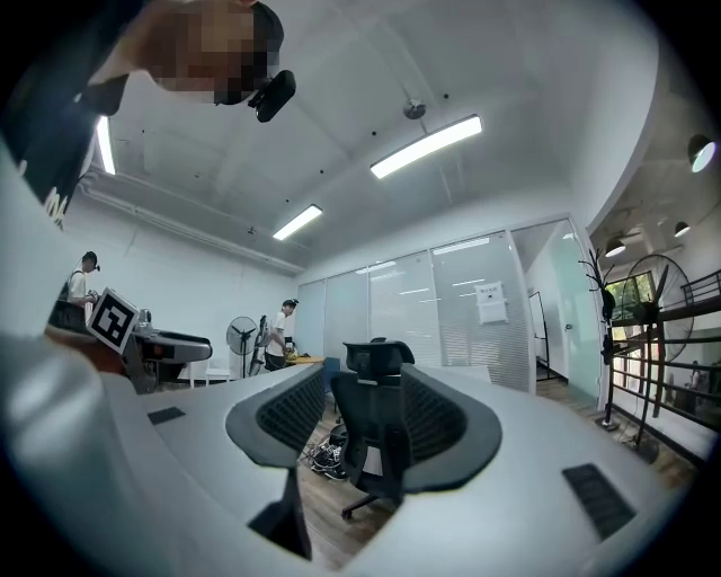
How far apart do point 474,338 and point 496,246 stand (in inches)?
44.72

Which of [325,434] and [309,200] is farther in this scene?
[309,200]

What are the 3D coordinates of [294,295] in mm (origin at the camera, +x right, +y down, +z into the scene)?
(-1673, 253, 4065)

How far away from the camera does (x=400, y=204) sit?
8.913ft

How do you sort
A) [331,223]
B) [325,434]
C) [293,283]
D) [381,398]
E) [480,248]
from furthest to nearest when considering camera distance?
[293,283], [331,223], [480,248], [325,434], [381,398]

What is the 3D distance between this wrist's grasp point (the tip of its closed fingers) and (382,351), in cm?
58.5

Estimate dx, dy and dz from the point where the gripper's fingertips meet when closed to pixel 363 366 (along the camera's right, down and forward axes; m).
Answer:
(0.012, 0.264, 0.521)

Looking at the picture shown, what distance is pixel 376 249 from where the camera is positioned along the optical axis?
283.1 centimetres

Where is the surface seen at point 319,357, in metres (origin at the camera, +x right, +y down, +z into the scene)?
(-0.764, 1.298, 2.880)

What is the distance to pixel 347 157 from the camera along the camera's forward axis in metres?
2.17

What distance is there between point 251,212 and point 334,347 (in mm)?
3243

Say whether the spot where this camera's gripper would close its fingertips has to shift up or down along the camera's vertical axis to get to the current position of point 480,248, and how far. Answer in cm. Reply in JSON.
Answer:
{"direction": "up", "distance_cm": 51.4}

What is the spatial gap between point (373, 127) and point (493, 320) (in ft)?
9.11

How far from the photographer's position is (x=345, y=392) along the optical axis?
2.320 feet

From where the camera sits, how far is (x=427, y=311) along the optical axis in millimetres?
2101

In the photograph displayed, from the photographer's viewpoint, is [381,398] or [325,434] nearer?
[381,398]

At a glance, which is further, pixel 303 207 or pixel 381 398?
pixel 303 207

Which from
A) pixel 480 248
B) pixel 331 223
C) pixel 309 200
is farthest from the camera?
pixel 331 223

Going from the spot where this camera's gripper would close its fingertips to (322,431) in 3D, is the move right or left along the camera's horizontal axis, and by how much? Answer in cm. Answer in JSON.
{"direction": "left", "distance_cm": 42.5}

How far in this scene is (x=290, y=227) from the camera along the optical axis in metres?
2.45

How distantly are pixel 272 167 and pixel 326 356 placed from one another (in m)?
3.39

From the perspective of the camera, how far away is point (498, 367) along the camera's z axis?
4.772 ft

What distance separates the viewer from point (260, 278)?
357.7 centimetres

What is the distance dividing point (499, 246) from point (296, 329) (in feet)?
13.23

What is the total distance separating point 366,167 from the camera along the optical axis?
229.3 cm

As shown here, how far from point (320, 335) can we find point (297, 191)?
2.73 meters

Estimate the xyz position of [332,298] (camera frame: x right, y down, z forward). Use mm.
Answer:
(-555, 238, 3217)
